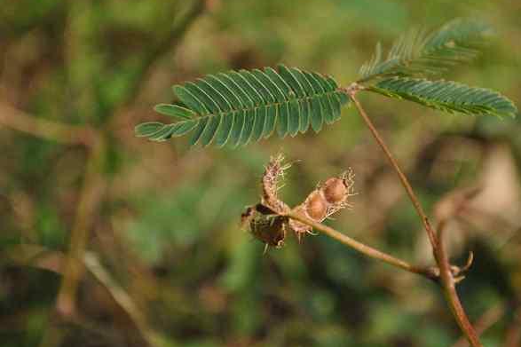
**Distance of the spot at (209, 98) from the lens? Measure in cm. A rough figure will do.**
17cm from the camera.

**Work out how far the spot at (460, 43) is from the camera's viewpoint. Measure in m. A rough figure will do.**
Estimated at 0.20m.

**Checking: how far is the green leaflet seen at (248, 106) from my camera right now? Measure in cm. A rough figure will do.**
Depth: 17cm.

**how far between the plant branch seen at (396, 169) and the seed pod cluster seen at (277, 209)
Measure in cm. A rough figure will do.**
Approximately 2cm.

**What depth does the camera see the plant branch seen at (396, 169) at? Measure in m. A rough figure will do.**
It's 0.18m away.

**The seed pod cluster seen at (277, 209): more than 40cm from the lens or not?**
no

